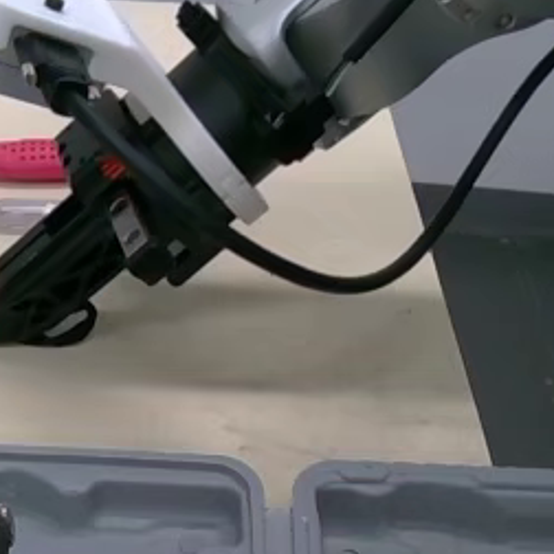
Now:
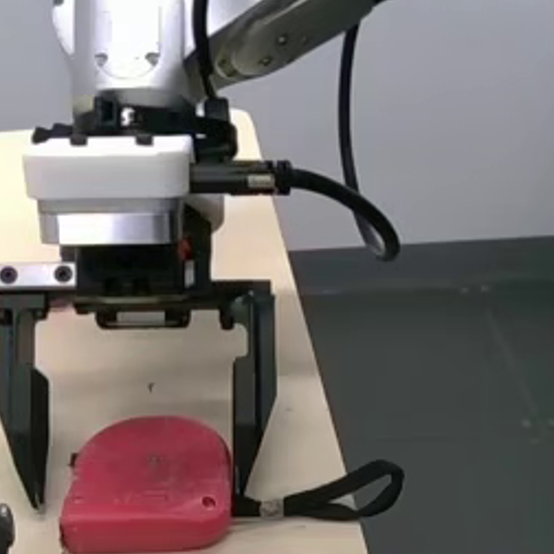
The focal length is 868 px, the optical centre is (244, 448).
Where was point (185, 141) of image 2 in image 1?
moved
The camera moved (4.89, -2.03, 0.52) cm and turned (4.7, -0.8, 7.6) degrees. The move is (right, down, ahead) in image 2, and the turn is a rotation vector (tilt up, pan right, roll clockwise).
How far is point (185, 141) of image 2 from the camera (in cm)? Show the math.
Same point in image 1: it moved, so can't triangulate
Depth by eye ≈ 25.4 cm
